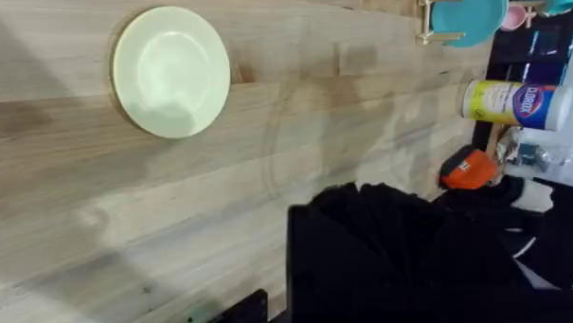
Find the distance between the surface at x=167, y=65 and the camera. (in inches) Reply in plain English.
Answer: Roughly 12 in from the viewpoint.
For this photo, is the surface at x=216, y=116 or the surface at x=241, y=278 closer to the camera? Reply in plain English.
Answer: The surface at x=216, y=116 is the nearer one.
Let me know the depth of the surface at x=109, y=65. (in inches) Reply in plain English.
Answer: The depth is 11 in.
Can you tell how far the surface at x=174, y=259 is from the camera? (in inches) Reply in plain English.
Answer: Roughly 14 in.
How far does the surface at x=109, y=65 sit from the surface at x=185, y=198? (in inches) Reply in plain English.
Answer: roughly 6 in
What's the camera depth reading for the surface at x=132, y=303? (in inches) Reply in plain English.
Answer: Roughly 13 in from the viewpoint.
